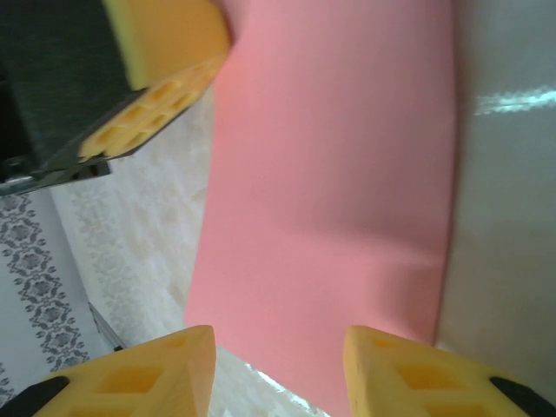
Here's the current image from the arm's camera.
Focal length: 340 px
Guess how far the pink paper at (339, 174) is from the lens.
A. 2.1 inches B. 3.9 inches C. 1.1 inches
B.

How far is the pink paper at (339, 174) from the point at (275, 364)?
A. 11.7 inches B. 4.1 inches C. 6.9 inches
B.

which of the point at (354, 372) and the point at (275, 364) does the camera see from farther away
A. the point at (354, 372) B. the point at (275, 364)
B.

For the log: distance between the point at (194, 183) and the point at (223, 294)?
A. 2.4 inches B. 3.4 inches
A.

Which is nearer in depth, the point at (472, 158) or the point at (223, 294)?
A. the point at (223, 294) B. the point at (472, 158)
B.

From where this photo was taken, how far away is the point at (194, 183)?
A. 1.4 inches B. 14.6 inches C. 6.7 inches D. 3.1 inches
C.

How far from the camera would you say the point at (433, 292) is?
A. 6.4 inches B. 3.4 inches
B.

